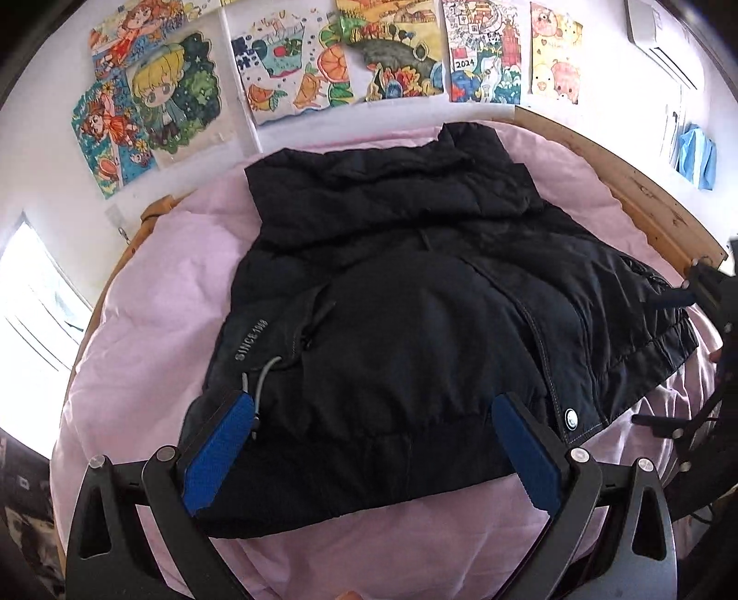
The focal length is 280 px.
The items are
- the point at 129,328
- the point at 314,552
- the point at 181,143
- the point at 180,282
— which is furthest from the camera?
the point at 181,143

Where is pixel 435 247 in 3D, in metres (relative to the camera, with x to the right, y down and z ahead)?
(0.083, -0.081, 0.342)

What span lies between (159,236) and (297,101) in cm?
46.5

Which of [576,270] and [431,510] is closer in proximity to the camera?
[431,510]

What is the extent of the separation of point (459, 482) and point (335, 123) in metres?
0.785

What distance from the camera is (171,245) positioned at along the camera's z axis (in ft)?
1.191

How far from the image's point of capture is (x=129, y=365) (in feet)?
0.726

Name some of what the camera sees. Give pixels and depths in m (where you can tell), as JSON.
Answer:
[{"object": "pink bed cover", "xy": [152, 333], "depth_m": 0.264}, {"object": "large black padded jacket", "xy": [406, 314]}, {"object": "bright window", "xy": [32, 296]}, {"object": "air conditioner", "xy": [664, 51]}, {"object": "grey drawcord", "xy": [260, 381]}]

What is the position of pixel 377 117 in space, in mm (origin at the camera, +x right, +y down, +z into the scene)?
(23, -529, 634)

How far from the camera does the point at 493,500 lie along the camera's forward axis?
0.120 meters

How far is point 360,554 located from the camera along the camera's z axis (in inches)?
4.35

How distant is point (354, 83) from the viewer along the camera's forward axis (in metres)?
0.547

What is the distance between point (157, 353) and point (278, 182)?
341mm

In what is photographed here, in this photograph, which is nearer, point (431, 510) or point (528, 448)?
point (528, 448)

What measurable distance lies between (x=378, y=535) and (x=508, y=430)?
0.094 meters

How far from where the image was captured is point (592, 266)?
19.1 cm

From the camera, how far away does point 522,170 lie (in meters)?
0.410

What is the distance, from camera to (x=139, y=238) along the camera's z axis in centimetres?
52.9
